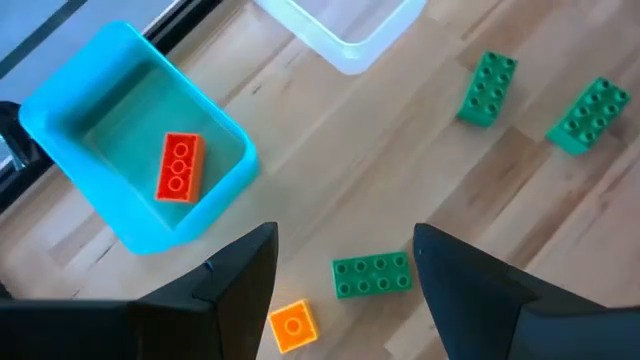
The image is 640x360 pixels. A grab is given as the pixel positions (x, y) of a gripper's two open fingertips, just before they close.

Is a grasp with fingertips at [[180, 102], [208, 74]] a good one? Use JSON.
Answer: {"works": true}

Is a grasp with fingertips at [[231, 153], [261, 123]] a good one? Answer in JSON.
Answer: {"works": false, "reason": "off_balance"}

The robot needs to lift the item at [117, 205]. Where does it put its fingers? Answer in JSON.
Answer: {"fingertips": [[81, 198], [111, 173]]}

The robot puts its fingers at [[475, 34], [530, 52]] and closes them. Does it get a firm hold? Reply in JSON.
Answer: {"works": false, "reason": "misses"}

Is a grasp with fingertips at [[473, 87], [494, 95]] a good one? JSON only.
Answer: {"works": false, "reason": "too_narrow"}

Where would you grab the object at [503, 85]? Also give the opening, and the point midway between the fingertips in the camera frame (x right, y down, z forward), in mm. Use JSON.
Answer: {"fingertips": [[456, 82], [512, 101]], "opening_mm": 53, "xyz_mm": [152, -86, 303]}

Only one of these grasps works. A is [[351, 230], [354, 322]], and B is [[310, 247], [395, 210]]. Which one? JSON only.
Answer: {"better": "A", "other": "misses"}

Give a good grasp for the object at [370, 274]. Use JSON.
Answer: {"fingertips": [[365, 242], [375, 304]]}

